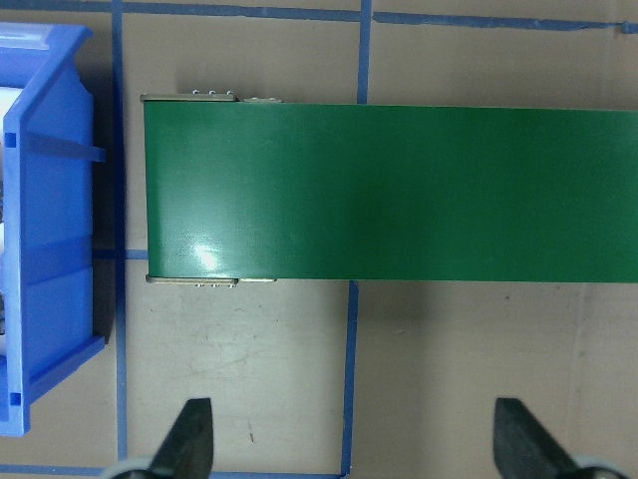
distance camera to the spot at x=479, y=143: 39.0 cm.
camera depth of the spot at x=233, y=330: 47.7 cm.
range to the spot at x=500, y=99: 45.6 cm.
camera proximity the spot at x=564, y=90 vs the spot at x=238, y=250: The spot at x=238, y=250.
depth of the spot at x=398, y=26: 44.6 cm.
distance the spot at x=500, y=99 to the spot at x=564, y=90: 6.4 cm.
